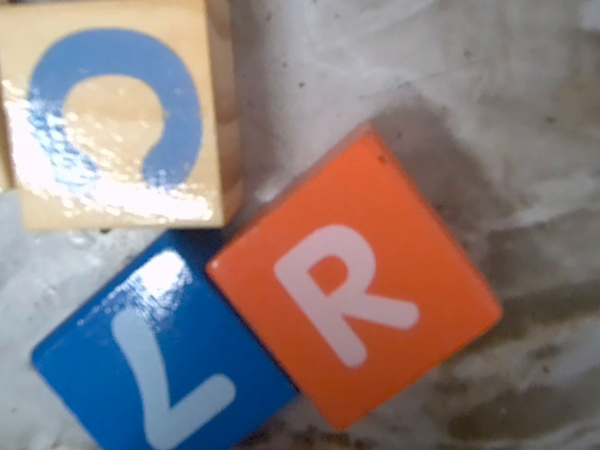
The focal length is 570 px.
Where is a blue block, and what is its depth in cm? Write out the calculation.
Pixel: (162, 372)
Edge pixels: (110, 282), (240, 440)
Span in pixels = sqrt((240 - 110)^2 + (440 - 282)^2) = 205 px
Real span ≈ 2.9 cm
Distance = focal length * real span / span in pixels = 570 * 2.9 / 205 = 8.1 cm
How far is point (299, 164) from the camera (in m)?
0.090
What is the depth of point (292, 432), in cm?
9.8
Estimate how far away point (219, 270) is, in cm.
7.8
